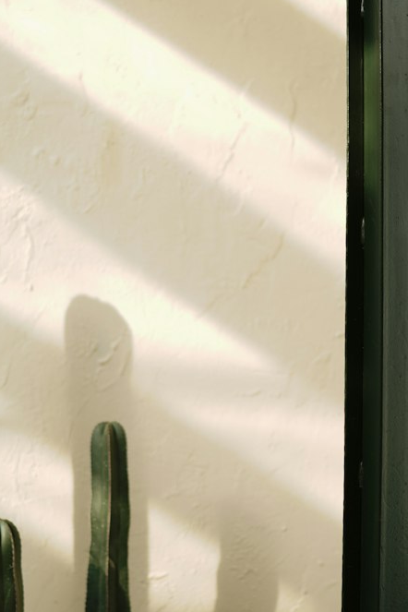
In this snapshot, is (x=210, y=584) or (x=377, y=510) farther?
(x=210, y=584)

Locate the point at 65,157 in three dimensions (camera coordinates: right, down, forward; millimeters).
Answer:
(-237, -254, 1682)

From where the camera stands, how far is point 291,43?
178 cm

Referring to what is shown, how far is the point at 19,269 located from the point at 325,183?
57 centimetres

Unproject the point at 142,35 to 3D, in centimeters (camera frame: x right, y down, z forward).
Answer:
(-11, -47, 172)

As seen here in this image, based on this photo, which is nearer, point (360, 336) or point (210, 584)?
point (360, 336)

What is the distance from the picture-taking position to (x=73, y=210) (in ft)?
5.52

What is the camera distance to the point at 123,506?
1510 millimetres

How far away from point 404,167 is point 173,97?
2.54ft

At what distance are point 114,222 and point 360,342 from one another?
29.9 inches

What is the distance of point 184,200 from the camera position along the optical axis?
1723 millimetres

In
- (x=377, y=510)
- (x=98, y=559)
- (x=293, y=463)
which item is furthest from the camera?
(x=293, y=463)

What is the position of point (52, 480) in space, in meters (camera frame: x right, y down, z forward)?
(-0.26, 0.29, 1.65)

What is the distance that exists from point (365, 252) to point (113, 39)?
85cm

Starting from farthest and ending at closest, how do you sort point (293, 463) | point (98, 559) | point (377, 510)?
point (293, 463) > point (98, 559) > point (377, 510)

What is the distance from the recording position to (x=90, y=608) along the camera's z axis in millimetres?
1483

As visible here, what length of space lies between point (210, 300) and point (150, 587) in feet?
1.65

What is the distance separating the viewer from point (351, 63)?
1050mm

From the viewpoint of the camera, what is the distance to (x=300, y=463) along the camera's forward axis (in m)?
1.75

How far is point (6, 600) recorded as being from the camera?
134 centimetres

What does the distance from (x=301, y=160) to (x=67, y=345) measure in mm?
533

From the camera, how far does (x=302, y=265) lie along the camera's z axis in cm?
176

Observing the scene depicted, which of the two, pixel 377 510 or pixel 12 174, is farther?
pixel 12 174
